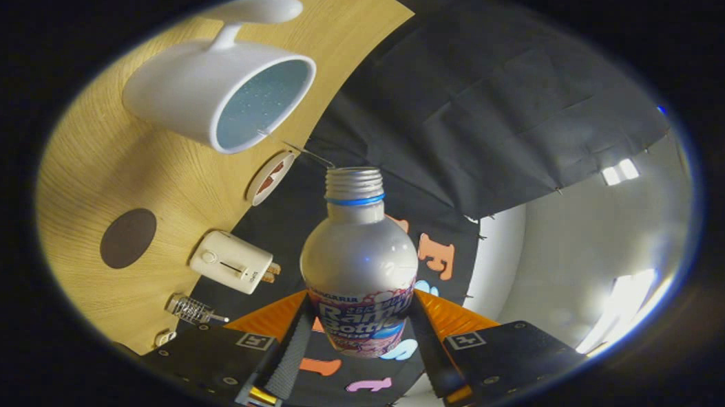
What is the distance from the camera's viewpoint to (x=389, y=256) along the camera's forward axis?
0.105 metres

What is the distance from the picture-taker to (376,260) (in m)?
0.102

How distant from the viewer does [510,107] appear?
0.634 metres

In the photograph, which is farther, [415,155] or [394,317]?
[415,155]

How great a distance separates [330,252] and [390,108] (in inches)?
32.81

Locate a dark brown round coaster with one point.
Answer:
(128, 237)

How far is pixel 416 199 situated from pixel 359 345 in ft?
3.477

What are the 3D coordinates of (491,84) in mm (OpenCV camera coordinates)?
(455, -486, 591)

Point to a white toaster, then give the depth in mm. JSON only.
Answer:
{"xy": [230, 262], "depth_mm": 435}

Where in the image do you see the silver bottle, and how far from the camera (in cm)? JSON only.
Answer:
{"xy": [360, 251], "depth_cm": 10.2}

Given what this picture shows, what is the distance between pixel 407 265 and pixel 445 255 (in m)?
1.156

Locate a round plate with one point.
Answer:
[270,177]

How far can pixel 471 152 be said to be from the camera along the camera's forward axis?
2.844 ft

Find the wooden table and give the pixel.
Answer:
[94,156]

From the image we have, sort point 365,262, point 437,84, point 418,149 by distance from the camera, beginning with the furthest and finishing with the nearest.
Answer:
point 418,149
point 437,84
point 365,262

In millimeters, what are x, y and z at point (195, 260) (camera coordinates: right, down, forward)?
(-371, 143, 386)

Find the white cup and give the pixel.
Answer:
(219,90)

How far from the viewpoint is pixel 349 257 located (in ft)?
0.334

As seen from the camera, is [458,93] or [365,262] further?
[458,93]

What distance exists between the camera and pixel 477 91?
0.632 meters

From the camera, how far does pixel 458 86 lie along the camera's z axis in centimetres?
64.2

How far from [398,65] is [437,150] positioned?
43.9 cm

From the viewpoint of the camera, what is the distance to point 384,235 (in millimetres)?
109
